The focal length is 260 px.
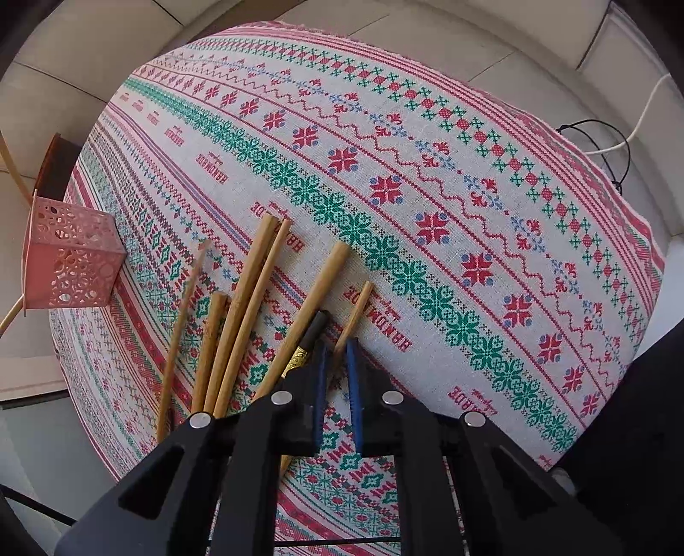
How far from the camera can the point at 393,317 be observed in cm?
11.9

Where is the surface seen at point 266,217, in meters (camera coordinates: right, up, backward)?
(-0.037, 0.033, -0.130)

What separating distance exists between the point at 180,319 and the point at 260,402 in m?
0.114

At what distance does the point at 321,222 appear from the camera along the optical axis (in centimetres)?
12.9

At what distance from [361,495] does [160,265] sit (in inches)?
7.99

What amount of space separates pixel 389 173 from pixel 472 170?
0.138 feet

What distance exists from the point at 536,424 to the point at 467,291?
3.41 inches

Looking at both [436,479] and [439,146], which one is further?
[439,146]

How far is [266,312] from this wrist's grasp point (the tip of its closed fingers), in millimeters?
44

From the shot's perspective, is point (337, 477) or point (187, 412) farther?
point (187, 412)

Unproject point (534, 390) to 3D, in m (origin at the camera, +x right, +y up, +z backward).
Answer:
(0.099, -0.055, -0.097)

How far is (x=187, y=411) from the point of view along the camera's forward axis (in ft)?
0.504

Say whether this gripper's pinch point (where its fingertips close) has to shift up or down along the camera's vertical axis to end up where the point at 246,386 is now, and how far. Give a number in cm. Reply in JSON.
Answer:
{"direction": "down", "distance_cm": 2.4}

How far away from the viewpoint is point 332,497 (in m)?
0.122

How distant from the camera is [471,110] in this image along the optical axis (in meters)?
0.106

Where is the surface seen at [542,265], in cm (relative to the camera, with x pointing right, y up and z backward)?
(9.8, 0.8, -9.8)

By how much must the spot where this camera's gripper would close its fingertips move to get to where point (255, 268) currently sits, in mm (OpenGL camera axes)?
(-44, 44, -4)

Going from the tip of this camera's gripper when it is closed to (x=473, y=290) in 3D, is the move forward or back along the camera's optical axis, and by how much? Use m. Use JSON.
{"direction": "back", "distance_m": 0.020}

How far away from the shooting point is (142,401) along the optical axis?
0.171 meters

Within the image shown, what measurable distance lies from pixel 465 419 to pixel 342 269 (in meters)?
0.085

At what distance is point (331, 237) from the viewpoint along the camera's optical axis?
0.128 m

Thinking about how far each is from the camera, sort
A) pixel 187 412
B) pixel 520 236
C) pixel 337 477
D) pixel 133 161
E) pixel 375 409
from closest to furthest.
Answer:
pixel 375 409 < pixel 520 236 < pixel 337 477 < pixel 187 412 < pixel 133 161

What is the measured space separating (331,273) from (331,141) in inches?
2.85

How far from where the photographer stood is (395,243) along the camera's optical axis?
0.392ft

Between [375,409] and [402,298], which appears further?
[402,298]

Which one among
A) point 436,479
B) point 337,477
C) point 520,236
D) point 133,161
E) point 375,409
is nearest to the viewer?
point 436,479

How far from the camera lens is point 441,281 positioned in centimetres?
11.3
